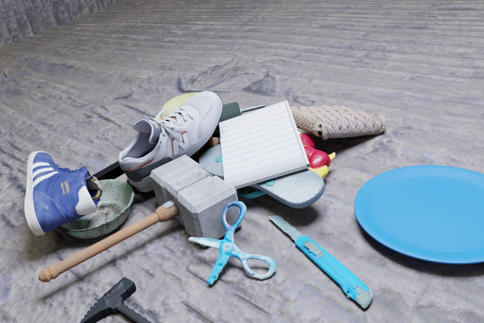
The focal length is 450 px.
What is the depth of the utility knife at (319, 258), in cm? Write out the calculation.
Opposite edges: (273, 215), (371, 303)
True span across the line of sight: about 18.9 cm
Span in the image = sqrt((371 - 273)^2 + (303 - 215)^2) = 132 px
Depth = focal length * true span / span in the image = 450 * 18.9 / 132 = 64.4 cm
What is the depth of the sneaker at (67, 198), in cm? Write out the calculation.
Opposite edges: (40, 150), (40, 235)
True span across the line of sight: about 15.7 cm
Span in the image = 235 - 150 = 85 px
Depth = focal length * true span / span in the image = 450 * 15.7 / 85 = 83.1 cm
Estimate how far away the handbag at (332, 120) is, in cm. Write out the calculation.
Opposite edges: (296, 124), (384, 120)
True span across the line of sight: about 17.6 cm
Span in the image = sqrt((384 - 296)^2 + (124 - 120)^2) = 88 px
Depth = focal length * true span / span in the image = 450 * 17.6 / 88 = 90.0 cm
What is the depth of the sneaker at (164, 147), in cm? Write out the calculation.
Opposite edges: (124, 173), (216, 93)
True span across the line of sight: about 22.3 cm
Span in the image = sqrt((216 - 124)^2 + (173 - 93)^2) = 122 px
Depth = focal length * true span / span in the image = 450 * 22.3 / 122 = 82.3 cm
